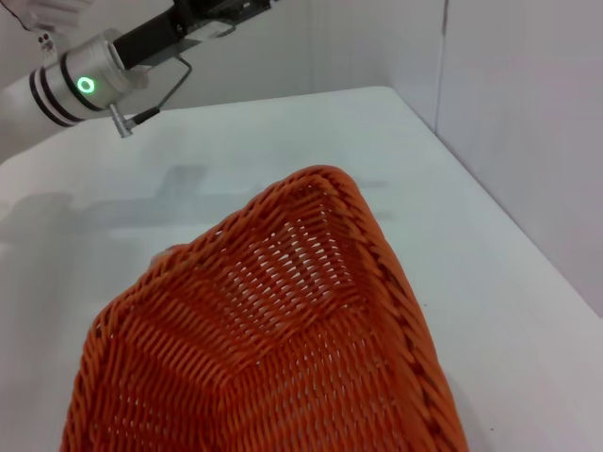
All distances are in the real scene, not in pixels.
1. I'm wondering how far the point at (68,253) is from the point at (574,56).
~469 mm
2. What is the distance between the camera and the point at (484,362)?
Somewhere near 410 mm.
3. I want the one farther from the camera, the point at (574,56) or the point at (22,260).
The point at (22,260) is deeper.
